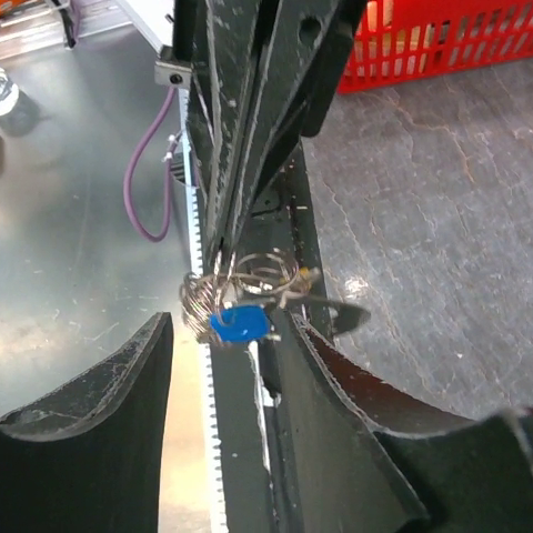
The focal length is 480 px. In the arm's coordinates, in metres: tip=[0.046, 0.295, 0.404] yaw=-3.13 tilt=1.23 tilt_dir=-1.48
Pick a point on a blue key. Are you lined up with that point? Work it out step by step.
Blue key: pixel (242, 327)
Spot straight below the gripper: (247, 343)
Error right in the image ≈ -0.002 m
Error up in the image ≈ 0.006 m
Image right, in the arm's axes = (cos(yaw), sin(yaw)) = (cos(-3.13), sin(-3.13)) = (-1.000, -0.012)
Image up, in the arm's axes = (-sin(yaw), cos(yaw)) = (0.012, -1.000)
Move = error right × image right + error up × image up = -0.002 × (-1.000, -0.012) + 0.006 × (0.012, -1.000) = (0.002, -0.006) m
New position = tip + move = (0.046, 0.295) + (0.002, -0.006) = (0.048, 0.289) m
Length of the move = √(0.002² + (-0.006)²) = 0.006 m
Lined up (within 0.02 m)? 0.006 < 0.02, so yes
